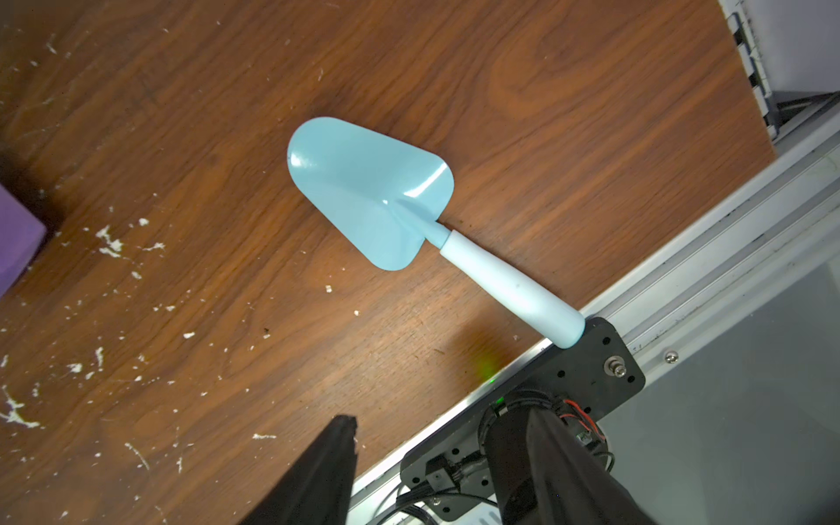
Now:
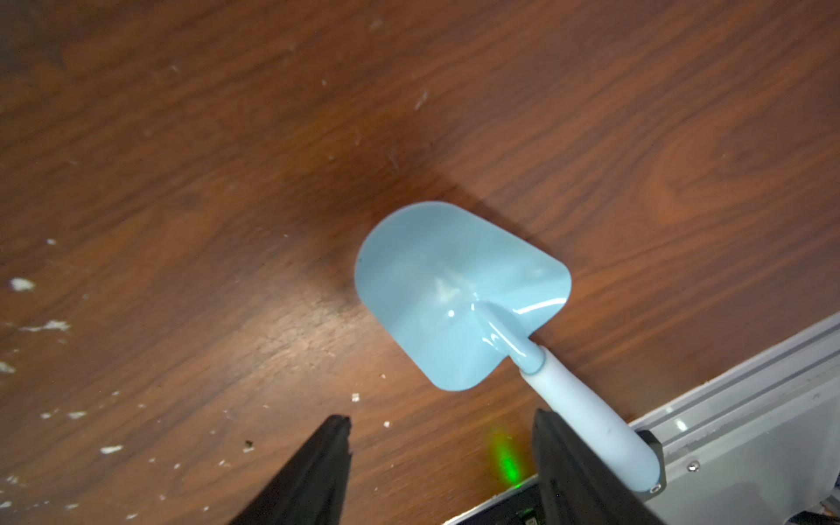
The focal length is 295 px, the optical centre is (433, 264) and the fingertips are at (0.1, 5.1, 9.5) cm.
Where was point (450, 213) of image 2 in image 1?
[337, 125]
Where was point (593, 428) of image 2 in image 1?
[501, 284]
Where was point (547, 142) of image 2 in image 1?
[405, 79]
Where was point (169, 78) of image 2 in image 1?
[198, 96]
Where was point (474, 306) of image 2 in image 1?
[387, 201]
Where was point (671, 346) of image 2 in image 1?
[584, 223]
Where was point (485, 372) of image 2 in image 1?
[413, 254]
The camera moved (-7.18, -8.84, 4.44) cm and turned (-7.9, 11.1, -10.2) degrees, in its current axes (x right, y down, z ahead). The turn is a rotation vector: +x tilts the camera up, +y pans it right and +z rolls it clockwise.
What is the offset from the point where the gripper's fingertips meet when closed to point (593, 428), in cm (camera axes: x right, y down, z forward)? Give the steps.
Match in image 1: (501, 284)
Lens distortion: small
With the camera's turn undone = (501, 284) rotated by (7.9, -11.1, 10.2) degrees = (442, 250)
Parallax in y = 250 - 428 = -178 px
Pixels from centre = 250 - 264 = -14 px
Depth = (focal length * move down - pixels from centre * move ahead) / parallax = (295 * (-8.84) - (-14) * 4.44) / (-178) = (-2607.8 - (-62.16)) / (-178) = -2545.64 / (-178) = 14.3 cm
Right of the camera ~ 7.7 cm
Down from the camera ~ 7.4 cm
From the fingertips = (right, down, depth) - fingertips = (7.7, 7.4, 14.3) - (0.1, 5.1, 9.5) = (7.6, 2.3, 4.8) cm
Is that point where the fingertips would close? no
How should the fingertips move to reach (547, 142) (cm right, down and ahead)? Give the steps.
Match in image 1: (405, 79)
Lens distortion: small
With the camera's turn undone = (405, 79) rotated by (7.9, -11.1, 10.2) degrees = (382, 2)
Parallax in x = 382 - 547 = -165 px
Pixels from centre = 382 - 433 = -51 px
Depth = (focal length * move right - pixels from centre * move ahead) / parallax = (295 * (-7.18) - (-51) * 4.44) / (-165) = (-2118.1 - (-226.44)) / (-165) = -1891.66 / (-165) = 11.5 cm
Right of the camera ~ 4.4 cm
Down from the camera ~ -4.4 cm
From the fingertips = (right, down, depth) - fingertips = (4.4, -4.4, 11.5) - (0.1, 5.1, 9.5) = (4.3, -9.5, 2.0) cm
Is that point where the fingertips would close? no
